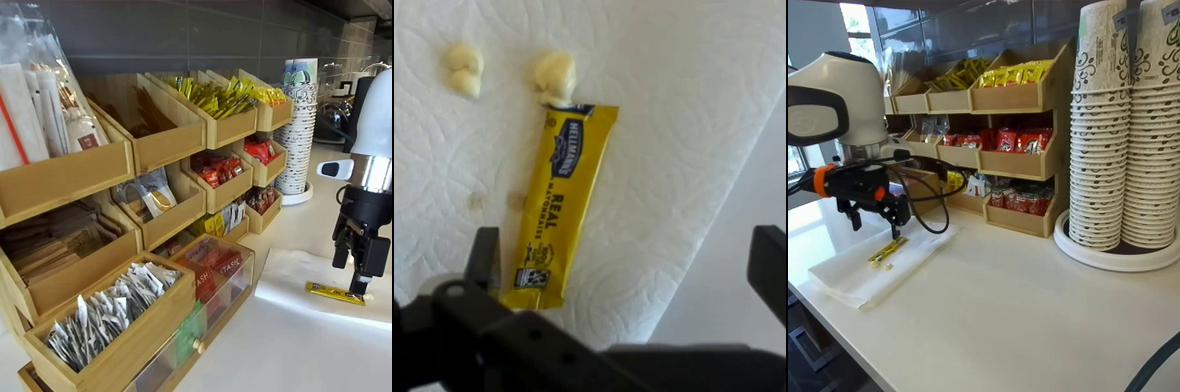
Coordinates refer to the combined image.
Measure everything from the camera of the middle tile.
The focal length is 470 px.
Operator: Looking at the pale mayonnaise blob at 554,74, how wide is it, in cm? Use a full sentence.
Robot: To fit around the pale mayonnaise blob at 554,74, the fingers should spread 1.5 cm.
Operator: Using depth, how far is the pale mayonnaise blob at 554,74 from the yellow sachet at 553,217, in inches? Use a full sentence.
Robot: Measured point to point, the pale mayonnaise blob at 554,74 and the yellow sachet at 553,217 are 2.2 in apart.
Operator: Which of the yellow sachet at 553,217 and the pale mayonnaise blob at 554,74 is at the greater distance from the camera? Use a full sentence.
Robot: Looking at the yellow sachet at 553,217 and the pale mayonnaise blob at 554,74, the one further back is the yellow sachet.
